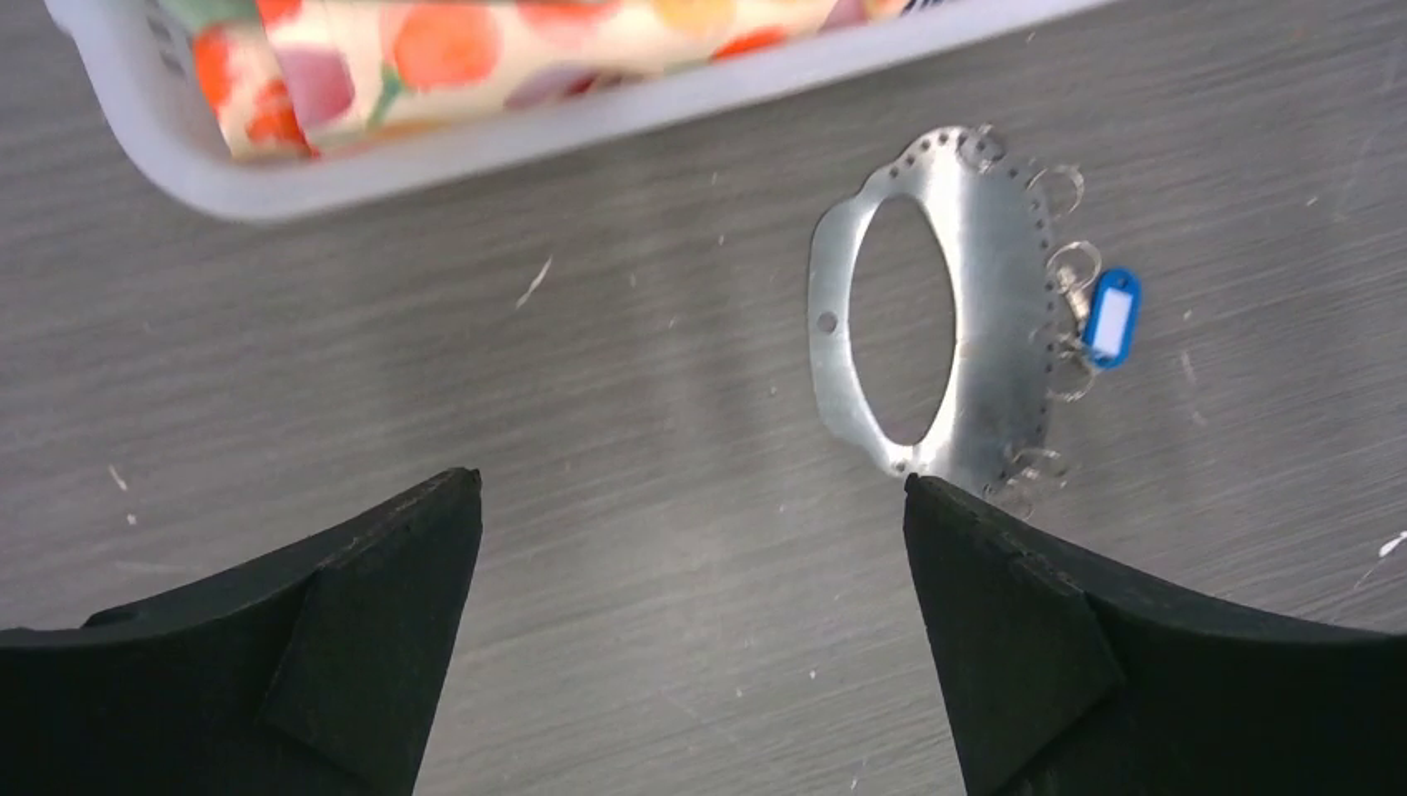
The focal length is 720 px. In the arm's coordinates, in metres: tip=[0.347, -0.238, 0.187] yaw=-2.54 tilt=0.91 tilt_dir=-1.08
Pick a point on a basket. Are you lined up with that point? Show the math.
Basket: at (133, 48)
Going straight down, the gripper lands at: (643, 456)
Offset right in the picture ≈ -0.140 m
Offset up in the picture ≈ 0.112 m
Picture right, in the arm's axes = (cos(yaw), sin(yaw)) = (cos(-2.54), sin(-2.54)) = (-0.824, -0.566)
Picture up, in the arm's axes = (-sin(yaw), cos(yaw)) = (0.566, -0.824)
Move = offset right × picture right + offset up × picture up = -0.140 × (-0.824, -0.566) + 0.112 × (0.566, -0.824) = (0.179, -0.013) m
Goal = tip + move = (0.347, -0.238) + (0.179, -0.013) = (0.526, -0.251) m
Length of the move = √(0.179² + (-0.013)²) = 0.179 m
Lined up (within 0.02 m)? 0.179 ≥ 0.02, so no
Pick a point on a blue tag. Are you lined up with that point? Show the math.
Blue tag: at (1105, 339)
Going straight down, the gripper lands at: (643, 456)
Offset right in the picture ≈ 0.216 m
Offset up in the picture ≈ 0.054 m
Picture right, in the arm's axes = (cos(yaw), sin(yaw)) = (cos(-2.54), sin(-2.54)) = (-0.824, -0.566)
Picture up, in the arm's axes = (-sin(yaw), cos(yaw)) = (0.566, -0.824)
Move = offset right × picture right + offset up × picture up = 0.216 × (-0.824, -0.566) + 0.054 × (0.566, -0.824) = (-0.147, -0.167) m
Goal = tip + move = (0.347, -0.238) + (-0.147, -0.167) = (0.200, -0.405) m
Length of the move = √((-0.147)² + (-0.167)²) = 0.222 m
Lined up (within 0.02 m)? 0.222 ≥ 0.02, so no
